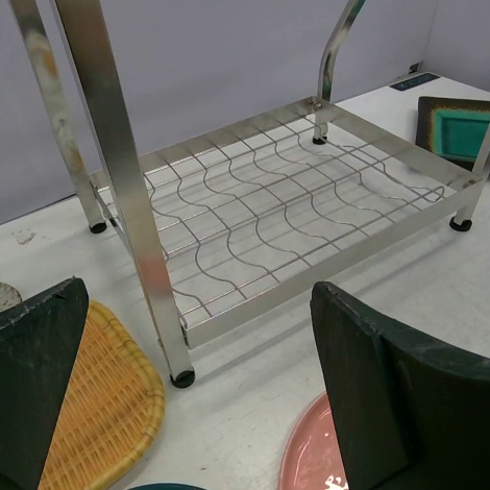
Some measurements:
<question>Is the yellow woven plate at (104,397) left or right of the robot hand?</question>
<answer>For the yellow woven plate at (104,397), it's left.</answer>
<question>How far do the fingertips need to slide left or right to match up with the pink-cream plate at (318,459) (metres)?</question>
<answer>It's 0.089 m right.</answer>
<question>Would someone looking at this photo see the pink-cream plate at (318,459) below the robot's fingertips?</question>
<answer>Yes.</answer>
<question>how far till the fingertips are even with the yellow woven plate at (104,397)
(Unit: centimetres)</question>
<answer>That'd be 3.9 cm.</answer>
